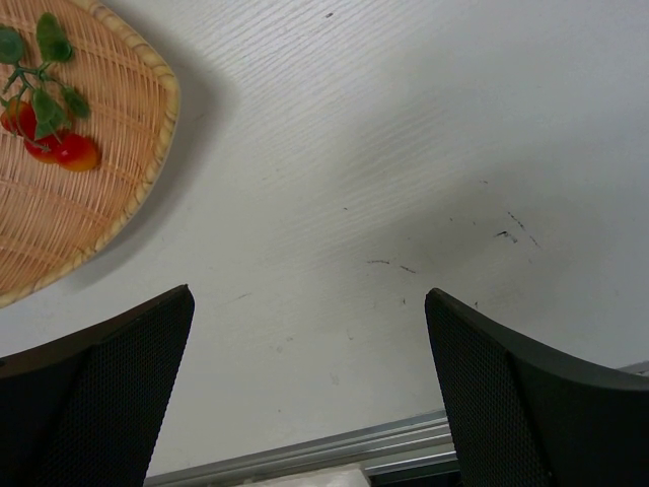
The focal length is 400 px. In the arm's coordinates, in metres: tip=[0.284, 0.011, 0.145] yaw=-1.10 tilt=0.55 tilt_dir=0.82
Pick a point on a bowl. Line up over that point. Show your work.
Bowl: pixel (62, 215)
Going straight down, the gripper lands at: (356, 204)
Error right in the image ≈ -0.221 m
Error up in the image ≈ -0.017 m
Image right, in the arm's axes = (cos(yaw), sin(yaw)) = (cos(-1.10), sin(-1.10)) = (0.454, -0.891)
Image up, in the arm's axes = (-sin(yaw), cos(yaw)) = (0.891, 0.454)
Move = error right × image right + error up × image up = -0.221 × (0.454, -0.891) + (-0.017) × (0.891, 0.454) = (-0.115, 0.189) m
New position = tip + move = (0.284, 0.011) + (-0.115, 0.189) = (0.169, 0.200) m
Length of the move = √((-0.115)² + 0.189²) = 0.221 m
Already lined up (within 0.02 m)? 0.221 ≥ 0.02, so no
